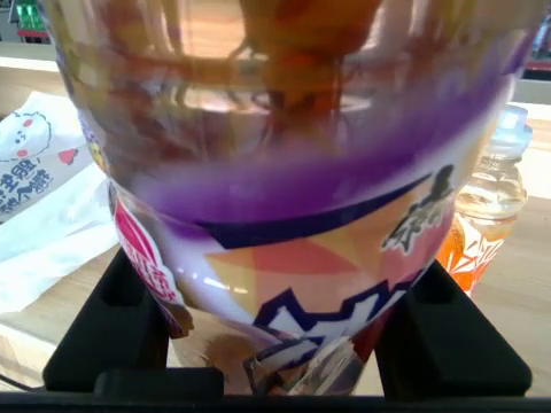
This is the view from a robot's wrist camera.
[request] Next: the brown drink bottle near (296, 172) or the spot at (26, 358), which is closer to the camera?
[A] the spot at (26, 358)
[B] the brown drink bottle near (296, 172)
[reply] [B]
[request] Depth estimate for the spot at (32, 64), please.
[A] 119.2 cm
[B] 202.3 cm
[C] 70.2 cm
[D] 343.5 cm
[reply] [C]
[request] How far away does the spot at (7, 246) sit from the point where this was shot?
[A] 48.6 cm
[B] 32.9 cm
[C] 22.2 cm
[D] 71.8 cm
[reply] [B]
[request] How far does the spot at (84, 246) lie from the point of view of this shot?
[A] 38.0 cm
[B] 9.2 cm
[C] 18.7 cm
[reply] [A]
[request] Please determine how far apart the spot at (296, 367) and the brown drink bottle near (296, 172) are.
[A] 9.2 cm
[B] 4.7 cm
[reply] [B]
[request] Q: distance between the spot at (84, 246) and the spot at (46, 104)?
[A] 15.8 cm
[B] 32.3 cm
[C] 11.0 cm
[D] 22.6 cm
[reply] [D]
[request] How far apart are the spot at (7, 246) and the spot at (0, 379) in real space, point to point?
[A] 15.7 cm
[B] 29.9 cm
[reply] [A]
